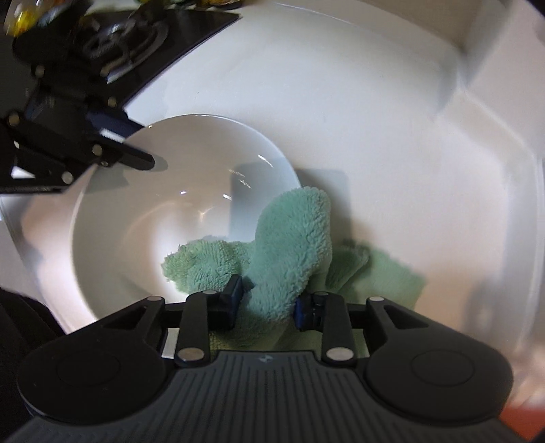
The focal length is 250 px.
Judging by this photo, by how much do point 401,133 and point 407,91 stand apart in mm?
85

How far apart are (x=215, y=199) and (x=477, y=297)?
25.4cm

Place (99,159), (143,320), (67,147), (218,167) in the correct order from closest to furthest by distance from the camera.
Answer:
(143,320)
(67,147)
(99,159)
(218,167)

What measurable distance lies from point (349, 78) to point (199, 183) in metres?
0.21

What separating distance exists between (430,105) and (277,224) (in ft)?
0.91

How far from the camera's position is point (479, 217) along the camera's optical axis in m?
0.20

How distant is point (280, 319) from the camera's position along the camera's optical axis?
0.345ft

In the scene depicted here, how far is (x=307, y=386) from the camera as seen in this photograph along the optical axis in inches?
1.84

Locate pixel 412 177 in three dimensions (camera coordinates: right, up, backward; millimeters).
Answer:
(130, 50, -212)

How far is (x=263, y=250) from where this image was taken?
0.408ft

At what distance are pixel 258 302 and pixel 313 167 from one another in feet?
0.46

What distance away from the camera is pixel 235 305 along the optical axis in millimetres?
103

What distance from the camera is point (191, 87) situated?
9.48 inches

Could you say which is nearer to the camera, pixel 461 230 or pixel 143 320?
pixel 143 320

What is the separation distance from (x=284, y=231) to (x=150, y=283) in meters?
0.12

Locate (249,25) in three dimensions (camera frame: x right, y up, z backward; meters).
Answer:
(-0.041, 0.311, -0.292)

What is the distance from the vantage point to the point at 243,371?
0.05 metres

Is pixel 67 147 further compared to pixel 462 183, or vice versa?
pixel 462 183

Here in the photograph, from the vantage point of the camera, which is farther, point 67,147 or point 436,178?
point 436,178

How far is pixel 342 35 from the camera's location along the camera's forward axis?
0.956 ft

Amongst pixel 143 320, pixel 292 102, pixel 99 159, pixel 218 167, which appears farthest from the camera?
pixel 292 102

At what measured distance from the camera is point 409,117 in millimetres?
238

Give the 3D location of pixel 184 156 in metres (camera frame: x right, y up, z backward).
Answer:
(-0.069, 0.055, -0.177)
